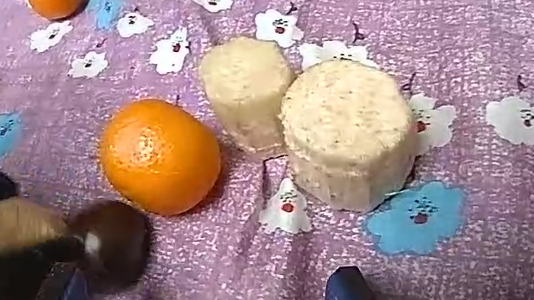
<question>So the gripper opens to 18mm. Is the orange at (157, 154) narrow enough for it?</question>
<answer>No</answer>
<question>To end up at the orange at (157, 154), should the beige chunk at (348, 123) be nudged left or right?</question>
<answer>left</answer>
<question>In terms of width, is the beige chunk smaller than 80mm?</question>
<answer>Yes</answer>
